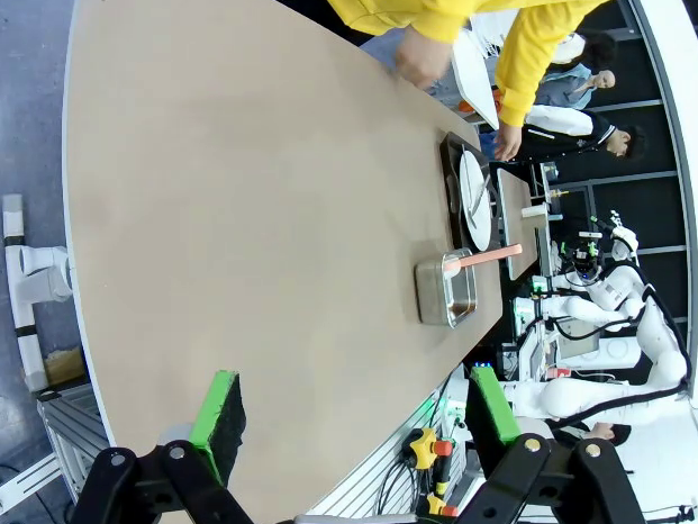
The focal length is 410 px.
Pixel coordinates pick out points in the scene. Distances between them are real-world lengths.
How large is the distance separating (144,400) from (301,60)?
0.418 m

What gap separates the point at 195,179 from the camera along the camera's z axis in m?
0.326

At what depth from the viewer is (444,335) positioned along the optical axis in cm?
77.1

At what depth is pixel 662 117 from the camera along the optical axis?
134.01 inches

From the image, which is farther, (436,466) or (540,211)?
(540,211)

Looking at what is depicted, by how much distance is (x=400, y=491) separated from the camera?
33.86 inches

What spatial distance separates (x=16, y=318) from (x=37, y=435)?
305mm

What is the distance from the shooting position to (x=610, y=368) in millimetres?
3739

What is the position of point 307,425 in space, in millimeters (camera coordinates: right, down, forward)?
(-45, 175, 412)

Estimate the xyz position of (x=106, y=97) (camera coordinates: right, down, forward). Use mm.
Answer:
(-183, -125, 253)

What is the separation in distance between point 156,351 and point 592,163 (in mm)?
4828

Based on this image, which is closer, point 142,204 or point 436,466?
point 142,204

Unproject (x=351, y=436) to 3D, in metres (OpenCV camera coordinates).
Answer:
(0.003, 0.216, 0.475)

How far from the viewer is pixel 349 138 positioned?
54.2cm

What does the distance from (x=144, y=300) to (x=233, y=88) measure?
223 millimetres

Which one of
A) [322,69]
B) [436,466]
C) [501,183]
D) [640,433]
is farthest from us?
[640,433]

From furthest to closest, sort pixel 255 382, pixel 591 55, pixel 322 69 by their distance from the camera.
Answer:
1. pixel 591 55
2. pixel 322 69
3. pixel 255 382

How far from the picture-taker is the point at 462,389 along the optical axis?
3.719 ft

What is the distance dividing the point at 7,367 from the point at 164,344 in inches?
33.57

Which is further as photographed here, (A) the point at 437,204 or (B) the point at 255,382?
(A) the point at 437,204

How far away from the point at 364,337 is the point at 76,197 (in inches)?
15.13

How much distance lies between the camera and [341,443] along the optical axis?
45.7 centimetres

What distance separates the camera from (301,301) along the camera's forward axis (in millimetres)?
429
